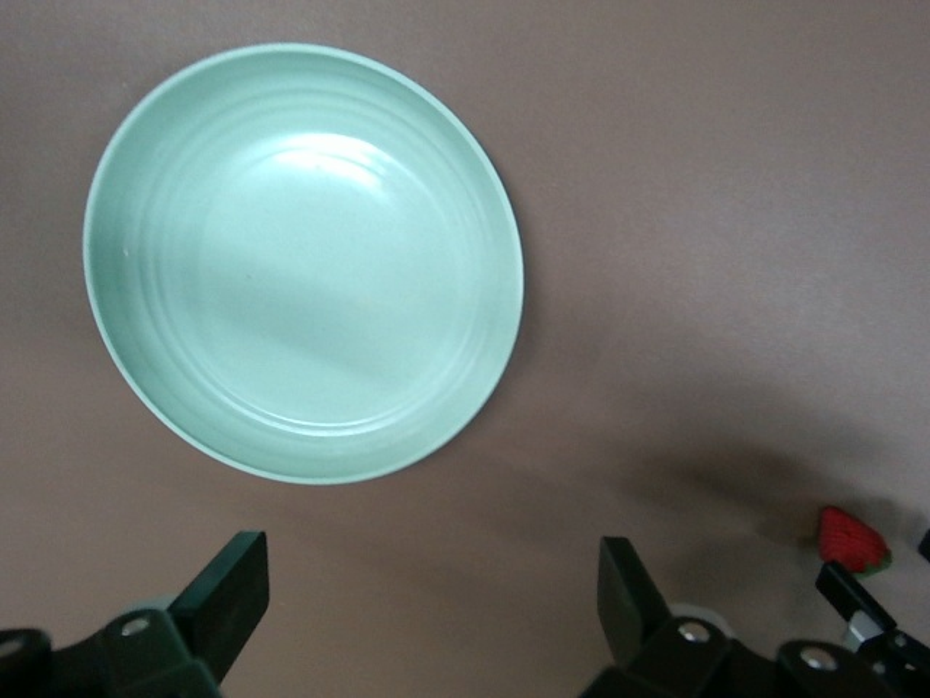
Q: From the camera's view, to reach the plate at pixel (305, 262), which way must the red strawberry at pixel (847, 541) travel horizontally?
A: Left
Q: Which way, up or down in the image, would the plate at pixel (305, 262) have to slide to end up at the red strawberry at pixel (847, 541)?
A: Down
Q: Would a 300 millimetres forward shift leave the gripper's fingertips short of the red strawberry at pixel (847, 541)? Reply YES or NO.
A: NO
